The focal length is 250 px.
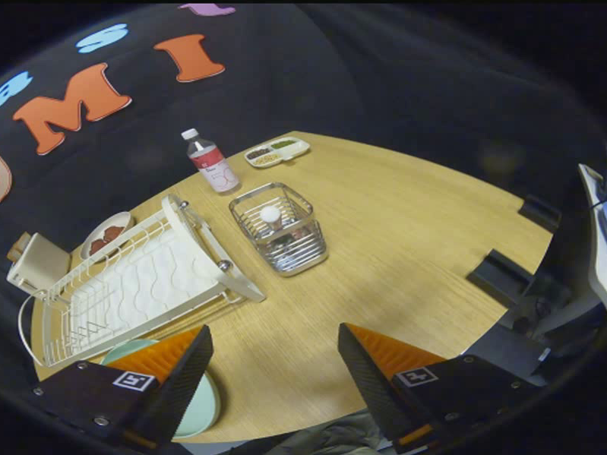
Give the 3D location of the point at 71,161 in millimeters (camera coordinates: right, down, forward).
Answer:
(-632, -239, 444)

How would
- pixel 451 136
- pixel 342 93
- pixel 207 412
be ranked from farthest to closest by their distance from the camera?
pixel 342 93 > pixel 451 136 > pixel 207 412

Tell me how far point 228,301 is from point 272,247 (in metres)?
0.103

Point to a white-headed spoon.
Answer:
(270, 216)

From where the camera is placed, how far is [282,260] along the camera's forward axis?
295 mm

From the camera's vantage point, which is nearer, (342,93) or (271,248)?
(271,248)

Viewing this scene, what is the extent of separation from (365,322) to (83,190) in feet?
2.622

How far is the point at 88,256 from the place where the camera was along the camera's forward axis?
0.465 m

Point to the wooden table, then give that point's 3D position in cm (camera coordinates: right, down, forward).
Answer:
(380, 266), at (10.2, 5.6, 30.9)

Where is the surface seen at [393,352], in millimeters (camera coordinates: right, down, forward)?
(48, 69, 103)

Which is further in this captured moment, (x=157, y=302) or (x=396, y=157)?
(x=396, y=157)

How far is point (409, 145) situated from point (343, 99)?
11.98 inches

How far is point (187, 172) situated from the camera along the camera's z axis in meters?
0.695

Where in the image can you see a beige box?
[36, 264]

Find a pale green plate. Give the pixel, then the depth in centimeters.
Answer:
(200, 411), 19.1 centimeters

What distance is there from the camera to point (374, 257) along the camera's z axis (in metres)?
0.322

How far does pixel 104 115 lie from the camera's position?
0.442m

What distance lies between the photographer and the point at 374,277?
30.1 centimetres

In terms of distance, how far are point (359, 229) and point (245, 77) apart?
24.34 inches

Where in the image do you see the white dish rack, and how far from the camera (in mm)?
(137,285), 354 mm

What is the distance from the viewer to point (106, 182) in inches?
21.80

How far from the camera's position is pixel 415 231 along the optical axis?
0.338m

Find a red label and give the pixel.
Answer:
[212,160]
